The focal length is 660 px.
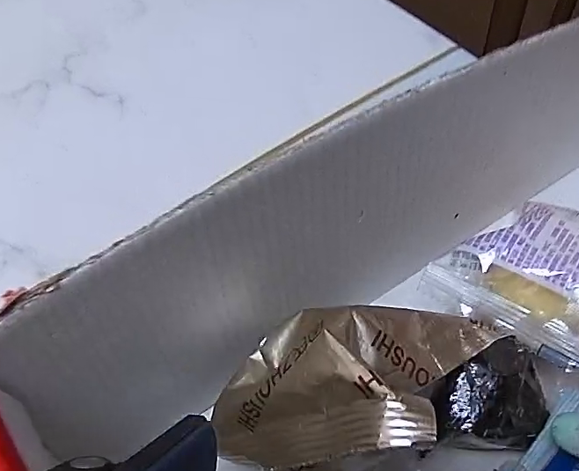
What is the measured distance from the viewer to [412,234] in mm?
253

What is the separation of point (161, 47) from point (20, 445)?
28.3 centimetres

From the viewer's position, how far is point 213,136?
0.334 metres

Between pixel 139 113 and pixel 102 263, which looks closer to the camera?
pixel 102 263

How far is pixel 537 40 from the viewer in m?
0.206

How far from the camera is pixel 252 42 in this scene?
0.377 meters

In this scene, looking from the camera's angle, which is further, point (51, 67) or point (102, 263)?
point (51, 67)

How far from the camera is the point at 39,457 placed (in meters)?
0.153

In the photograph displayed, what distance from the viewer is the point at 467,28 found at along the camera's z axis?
1.607 m

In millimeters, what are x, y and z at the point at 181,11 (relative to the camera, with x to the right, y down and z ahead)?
(-71, -140, 397)

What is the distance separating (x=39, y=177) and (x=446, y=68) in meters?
0.231

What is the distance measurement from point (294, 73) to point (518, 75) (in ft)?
0.550

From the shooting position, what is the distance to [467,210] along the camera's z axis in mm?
270

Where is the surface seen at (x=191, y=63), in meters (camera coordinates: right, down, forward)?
(-0.058, -0.098, 0.367)

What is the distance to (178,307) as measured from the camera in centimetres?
19.2

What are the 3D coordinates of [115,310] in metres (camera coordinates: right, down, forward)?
(-0.047, 0.020, 0.173)

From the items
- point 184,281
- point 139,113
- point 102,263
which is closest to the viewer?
point 102,263

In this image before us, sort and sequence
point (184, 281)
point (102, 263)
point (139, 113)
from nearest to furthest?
point (102, 263) → point (184, 281) → point (139, 113)

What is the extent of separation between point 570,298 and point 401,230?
70 millimetres

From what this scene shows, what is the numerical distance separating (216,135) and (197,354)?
14.8cm

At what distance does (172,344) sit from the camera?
7.98 inches

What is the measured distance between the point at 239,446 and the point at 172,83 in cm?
22.7
